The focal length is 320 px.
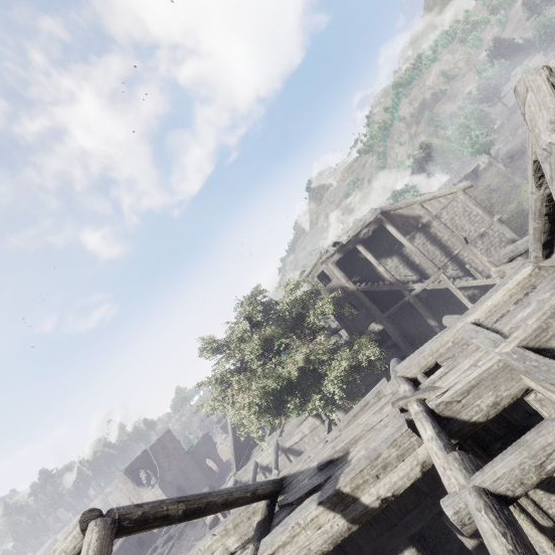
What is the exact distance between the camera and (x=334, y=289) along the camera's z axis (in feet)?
74.6

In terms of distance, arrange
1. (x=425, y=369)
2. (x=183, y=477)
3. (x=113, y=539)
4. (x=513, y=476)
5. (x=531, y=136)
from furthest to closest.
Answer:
(x=183, y=477) → (x=425, y=369) → (x=113, y=539) → (x=513, y=476) → (x=531, y=136)

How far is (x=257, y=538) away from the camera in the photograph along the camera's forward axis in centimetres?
786

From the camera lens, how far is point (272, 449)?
24322 millimetres

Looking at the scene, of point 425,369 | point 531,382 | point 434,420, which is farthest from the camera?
point 425,369

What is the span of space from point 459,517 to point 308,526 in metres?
3.84

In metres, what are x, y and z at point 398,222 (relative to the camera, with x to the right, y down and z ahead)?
(8.71, -4.01, 23.28)

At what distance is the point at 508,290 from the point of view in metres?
8.00

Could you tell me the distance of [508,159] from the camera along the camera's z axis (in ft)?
172

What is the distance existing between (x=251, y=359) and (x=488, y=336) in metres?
13.6

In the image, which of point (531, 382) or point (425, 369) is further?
point (425, 369)

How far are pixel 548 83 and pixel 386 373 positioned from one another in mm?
20778

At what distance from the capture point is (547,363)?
5.04 meters

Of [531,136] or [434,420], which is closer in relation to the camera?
[531,136]

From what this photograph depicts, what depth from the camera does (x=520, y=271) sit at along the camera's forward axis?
808 cm

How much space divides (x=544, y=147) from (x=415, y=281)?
20.8 metres

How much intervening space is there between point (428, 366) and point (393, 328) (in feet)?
45.3

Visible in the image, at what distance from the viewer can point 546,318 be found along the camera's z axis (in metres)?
5.98

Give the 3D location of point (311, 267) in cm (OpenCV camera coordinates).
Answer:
(237, -74, 2291)

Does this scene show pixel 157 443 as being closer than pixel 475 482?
No

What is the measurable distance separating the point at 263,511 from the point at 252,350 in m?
8.13

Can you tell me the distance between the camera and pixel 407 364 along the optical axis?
8.87 meters

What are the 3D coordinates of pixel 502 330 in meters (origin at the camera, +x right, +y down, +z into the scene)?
(4.80, 1.11, 7.11)
